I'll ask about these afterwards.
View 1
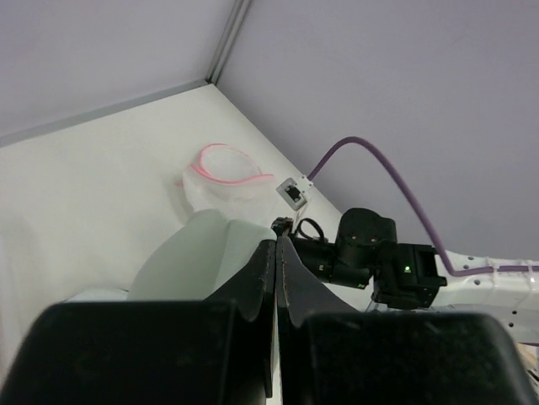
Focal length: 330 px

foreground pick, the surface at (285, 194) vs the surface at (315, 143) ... surface at (285, 194)
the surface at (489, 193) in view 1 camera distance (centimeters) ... 70.8
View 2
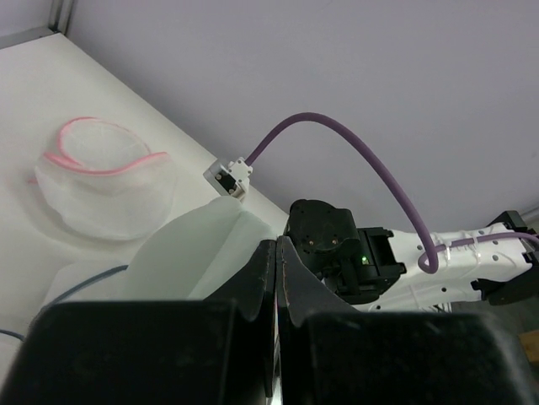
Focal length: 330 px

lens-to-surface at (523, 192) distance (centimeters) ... 69.5
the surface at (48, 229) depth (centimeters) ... 47.2
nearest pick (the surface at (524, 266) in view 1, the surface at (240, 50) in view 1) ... surface at (524, 266) in view 1
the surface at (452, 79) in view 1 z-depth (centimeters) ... 64.8
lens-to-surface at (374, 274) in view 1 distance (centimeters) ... 44.0
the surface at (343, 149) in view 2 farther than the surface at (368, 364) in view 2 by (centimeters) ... 70.0
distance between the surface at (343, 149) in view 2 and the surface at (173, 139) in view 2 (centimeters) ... 37.7
